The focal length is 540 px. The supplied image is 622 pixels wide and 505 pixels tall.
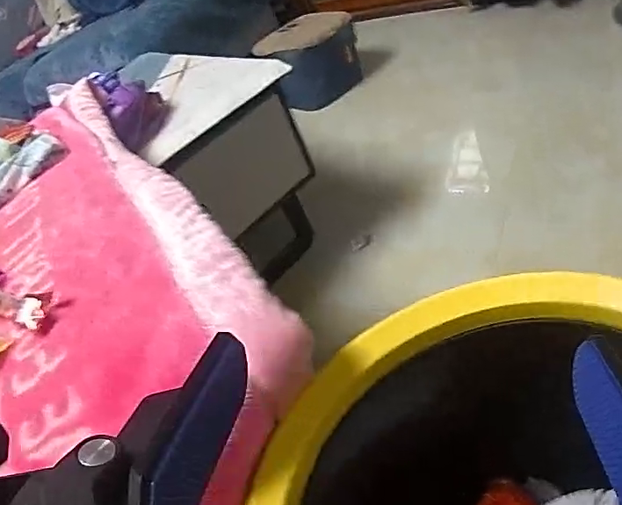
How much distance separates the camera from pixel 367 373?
0.305m

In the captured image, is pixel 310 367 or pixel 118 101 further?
pixel 118 101

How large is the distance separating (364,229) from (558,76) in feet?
2.525

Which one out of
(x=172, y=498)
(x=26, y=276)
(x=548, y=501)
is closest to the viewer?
(x=172, y=498)

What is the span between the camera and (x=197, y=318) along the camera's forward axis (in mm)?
303

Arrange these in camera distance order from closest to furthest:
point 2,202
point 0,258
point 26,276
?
point 26,276 → point 0,258 → point 2,202

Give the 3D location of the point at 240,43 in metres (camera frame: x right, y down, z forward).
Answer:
(-0.311, -0.838, 2.077)

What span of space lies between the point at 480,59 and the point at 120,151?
1.390 metres

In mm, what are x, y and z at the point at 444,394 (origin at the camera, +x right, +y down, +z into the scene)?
(83, 93, 333)

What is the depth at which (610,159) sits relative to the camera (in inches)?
42.29

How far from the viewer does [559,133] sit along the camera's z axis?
121.2cm

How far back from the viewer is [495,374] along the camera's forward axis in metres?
0.325

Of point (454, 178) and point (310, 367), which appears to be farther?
point (454, 178)

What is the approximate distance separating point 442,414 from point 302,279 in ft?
2.726

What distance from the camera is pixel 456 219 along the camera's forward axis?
1.130 m

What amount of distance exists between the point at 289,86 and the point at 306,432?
1550mm

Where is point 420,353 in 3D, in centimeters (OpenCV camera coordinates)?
(6.4, 6.1, 31.3)

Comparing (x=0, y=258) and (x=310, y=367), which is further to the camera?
(x=0, y=258)

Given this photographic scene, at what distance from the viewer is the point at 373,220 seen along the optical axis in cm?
122.7

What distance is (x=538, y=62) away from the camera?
1.485 meters

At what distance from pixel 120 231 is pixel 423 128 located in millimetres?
1164

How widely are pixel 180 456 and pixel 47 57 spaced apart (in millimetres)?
2415

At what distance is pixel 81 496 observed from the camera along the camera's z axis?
7.4cm
